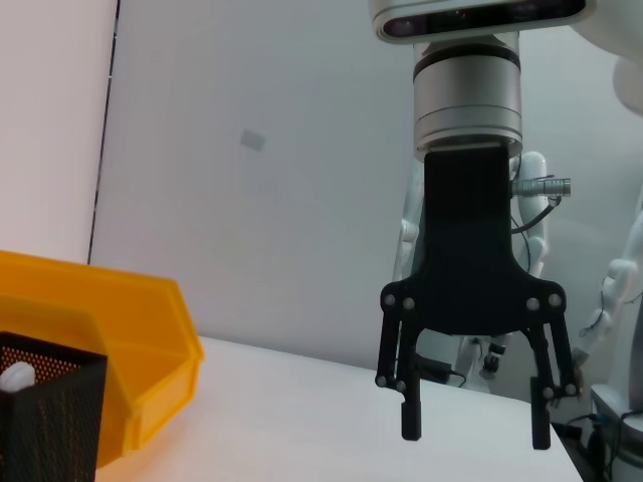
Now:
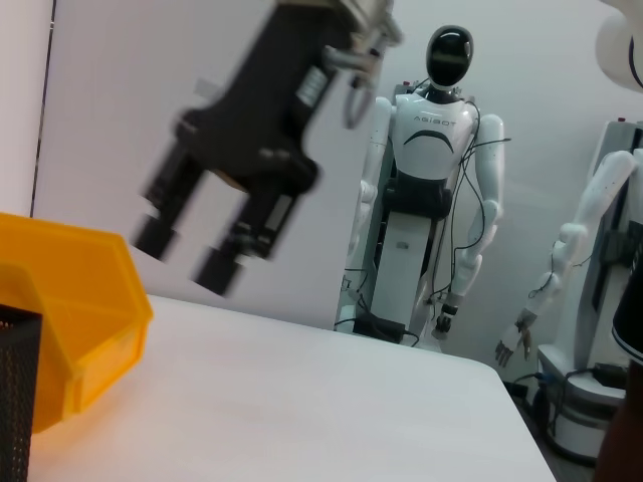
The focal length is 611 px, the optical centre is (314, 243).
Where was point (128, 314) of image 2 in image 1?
[181, 355]
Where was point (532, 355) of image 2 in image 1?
[585, 396]
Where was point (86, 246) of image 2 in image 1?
[143, 291]
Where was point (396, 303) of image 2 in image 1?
[441, 343]
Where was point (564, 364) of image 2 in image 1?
[618, 404]
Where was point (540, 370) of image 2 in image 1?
[594, 410]
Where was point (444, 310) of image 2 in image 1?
[491, 350]
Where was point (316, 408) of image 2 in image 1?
[362, 447]
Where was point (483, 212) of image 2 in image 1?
[528, 249]
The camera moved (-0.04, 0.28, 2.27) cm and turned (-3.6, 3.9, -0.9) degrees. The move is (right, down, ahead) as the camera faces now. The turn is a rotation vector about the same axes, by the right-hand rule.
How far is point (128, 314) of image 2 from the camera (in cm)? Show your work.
Match in image 1: (181, 355)
Lens distortion: small
Corrected for the turn = (181, 355) rotated by (3.6, -3.9, 0.9) degrees = (137, 315)
Disparity in x = 137 − 128 = 9 px, too small to triangulate
Estimated depth ≈ 48.4 cm
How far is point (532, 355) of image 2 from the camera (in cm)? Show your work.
Match in image 1: (585, 396)
Lens distortion: small
Corrected for the turn = (585, 396) rotated by (3.6, -3.9, 0.9) degrees = (531, 356)
Disparity in x = 531 − 532 = -1 px, too small to triangulate
Estimated depth ≈ 287.8 cm
